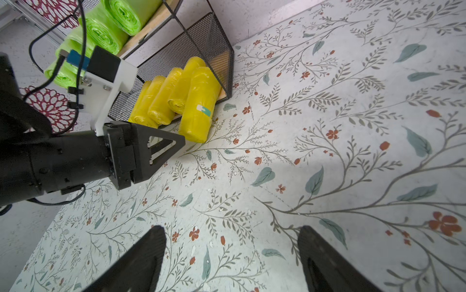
3D dist the teal sticker @ x=199, y=107 to the yellow trash-bag roll @ x=204, y=89: 1.4 in
the yellow trash-bag roll @ x=204, y=89 width (real): 2.1 in
the yellow trash-bag roll @ x=204, y=89 depth: 12.1 in
real length of the yellow trash-bag roll @ x=204, y=89: 5.3 in
sensor-to-teal sticker @ x=199, y=107 distance: 11.6 in
